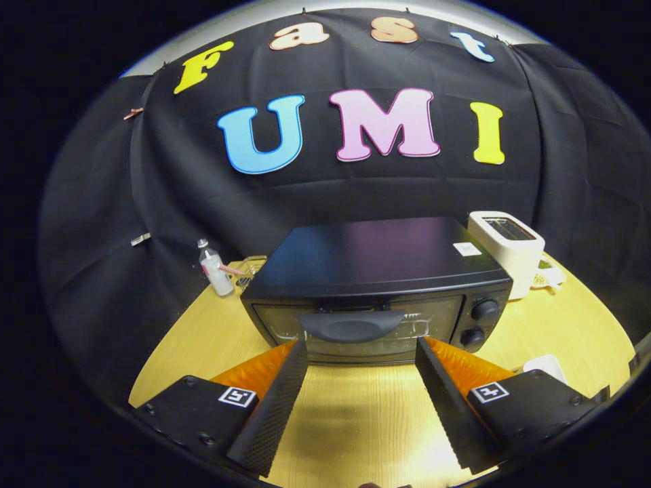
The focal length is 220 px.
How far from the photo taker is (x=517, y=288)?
31.4 cm

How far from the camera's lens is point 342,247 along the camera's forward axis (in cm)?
32.3

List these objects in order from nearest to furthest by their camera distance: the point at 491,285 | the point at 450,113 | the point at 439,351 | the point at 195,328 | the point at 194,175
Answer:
1. the point at 439,351
2. the point at 491,285
3. the point at 195,328
4. the point at 450,113
5. the point at 194,175

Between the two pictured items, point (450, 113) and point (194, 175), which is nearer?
point (450, 113)

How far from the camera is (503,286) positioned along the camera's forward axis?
0.598ft

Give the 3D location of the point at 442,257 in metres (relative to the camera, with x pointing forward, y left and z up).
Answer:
(0.246, -0.143, -0.019)

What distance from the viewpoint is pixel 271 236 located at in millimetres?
824

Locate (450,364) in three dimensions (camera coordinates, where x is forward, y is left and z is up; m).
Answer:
(0.088, -0.064, -0.074)

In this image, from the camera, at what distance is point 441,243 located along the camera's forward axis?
0.919 feet

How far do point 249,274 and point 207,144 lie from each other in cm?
58.2

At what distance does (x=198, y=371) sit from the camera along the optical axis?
33.0cm

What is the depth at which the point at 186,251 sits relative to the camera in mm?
831

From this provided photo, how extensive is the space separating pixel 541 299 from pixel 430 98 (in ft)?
2.652

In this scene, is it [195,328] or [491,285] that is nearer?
[491,285]

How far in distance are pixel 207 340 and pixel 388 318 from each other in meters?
0.446

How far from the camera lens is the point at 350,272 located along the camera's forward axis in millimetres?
253

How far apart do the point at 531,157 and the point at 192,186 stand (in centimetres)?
145.4

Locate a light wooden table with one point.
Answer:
(357,420)
